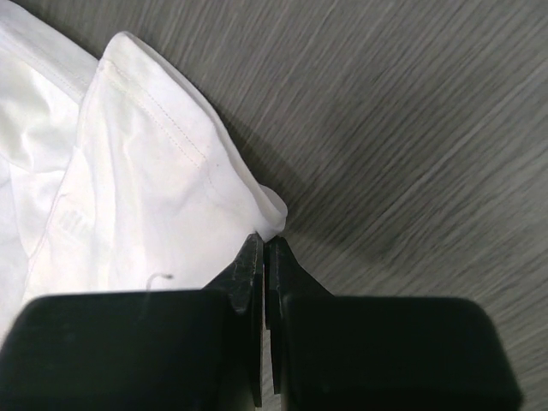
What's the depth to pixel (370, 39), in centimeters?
The depth is 12.3 cm.
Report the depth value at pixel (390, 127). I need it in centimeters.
Roughly 12.7 cm.
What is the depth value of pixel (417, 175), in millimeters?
The camera is 128 mm from pixel (417, 175).
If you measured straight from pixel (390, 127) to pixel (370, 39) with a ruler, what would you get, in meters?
Roughly 0.033 m.
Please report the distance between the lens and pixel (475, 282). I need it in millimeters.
Somewhere near 128 mm.
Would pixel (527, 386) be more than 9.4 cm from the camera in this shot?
yes
